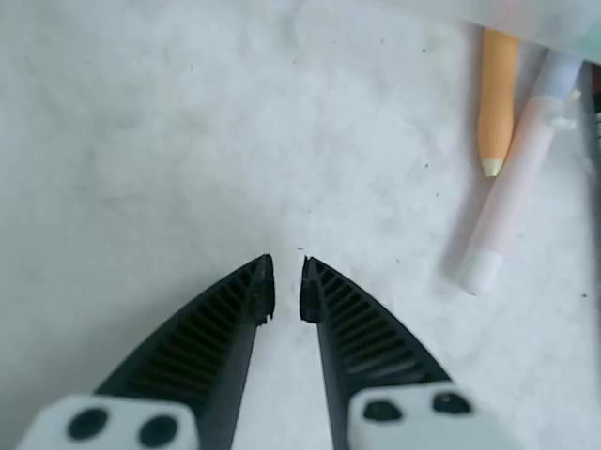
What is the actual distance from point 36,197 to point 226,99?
78 millimetres

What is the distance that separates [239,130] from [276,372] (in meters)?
0.097

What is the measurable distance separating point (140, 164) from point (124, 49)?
0.044 meters

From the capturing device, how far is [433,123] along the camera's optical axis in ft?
0.601

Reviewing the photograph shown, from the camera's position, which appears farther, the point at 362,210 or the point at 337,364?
the point at 362,210

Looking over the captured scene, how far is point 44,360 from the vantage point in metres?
0.151

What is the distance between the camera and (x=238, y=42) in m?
0.168

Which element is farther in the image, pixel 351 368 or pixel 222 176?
pixel 222 176

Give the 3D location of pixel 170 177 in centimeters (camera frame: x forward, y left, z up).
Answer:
(16.2, 5.3, 1.8)

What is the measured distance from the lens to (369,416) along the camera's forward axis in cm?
7.5

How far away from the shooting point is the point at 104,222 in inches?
6.16

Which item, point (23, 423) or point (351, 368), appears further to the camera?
point (23, 423)

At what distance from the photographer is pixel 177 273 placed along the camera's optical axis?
160 mm

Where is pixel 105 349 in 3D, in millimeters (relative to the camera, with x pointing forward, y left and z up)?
(154, 74, -45)

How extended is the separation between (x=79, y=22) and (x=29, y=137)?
0.153 feet

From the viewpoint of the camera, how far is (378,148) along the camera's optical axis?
0.584 feet

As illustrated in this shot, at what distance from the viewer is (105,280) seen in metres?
0.156

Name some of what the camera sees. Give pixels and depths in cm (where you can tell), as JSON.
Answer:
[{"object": "pale pink pen", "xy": [515, 187]}, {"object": "pencil", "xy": [496, 89], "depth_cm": 18.3}]
